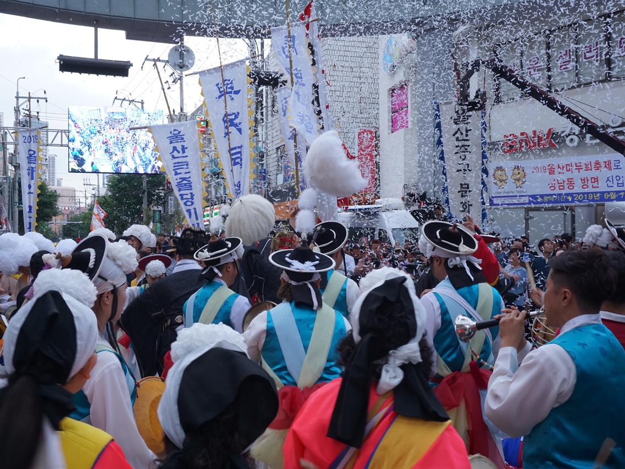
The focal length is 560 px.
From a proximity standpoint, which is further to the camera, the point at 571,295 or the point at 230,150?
the point at 230,150

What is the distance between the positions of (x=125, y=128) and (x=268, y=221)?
945 inches

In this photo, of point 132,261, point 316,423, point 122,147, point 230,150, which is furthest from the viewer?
point 122,147

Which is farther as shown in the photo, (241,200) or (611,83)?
(611,83)

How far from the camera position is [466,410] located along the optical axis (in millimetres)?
2949

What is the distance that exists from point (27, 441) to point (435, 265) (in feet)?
8.55

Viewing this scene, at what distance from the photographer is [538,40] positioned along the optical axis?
41.4 ft

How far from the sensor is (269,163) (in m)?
29.5

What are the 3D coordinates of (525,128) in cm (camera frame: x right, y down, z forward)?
(497, -246, 1295)

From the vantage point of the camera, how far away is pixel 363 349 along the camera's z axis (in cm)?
175

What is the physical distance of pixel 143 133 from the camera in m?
27.5

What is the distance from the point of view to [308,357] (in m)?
2.82

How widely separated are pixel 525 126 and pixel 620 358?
12020mm

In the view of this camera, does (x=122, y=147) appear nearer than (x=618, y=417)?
No

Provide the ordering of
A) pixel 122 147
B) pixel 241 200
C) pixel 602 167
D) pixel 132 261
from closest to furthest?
pixel 132 261, pixel 241 200, pixel 602 167, pixel 122 147

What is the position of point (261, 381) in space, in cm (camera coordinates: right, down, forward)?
(-14, 40, 154)

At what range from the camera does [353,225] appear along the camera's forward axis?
44.7ft

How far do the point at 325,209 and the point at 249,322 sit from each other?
2086 millimetres

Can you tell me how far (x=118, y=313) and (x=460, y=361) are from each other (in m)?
1.84

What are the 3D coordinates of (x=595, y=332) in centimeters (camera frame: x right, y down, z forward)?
(101, 35, 199)

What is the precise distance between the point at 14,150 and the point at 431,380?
27759 millimetres

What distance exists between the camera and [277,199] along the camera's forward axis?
24166mm

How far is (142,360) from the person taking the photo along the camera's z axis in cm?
395
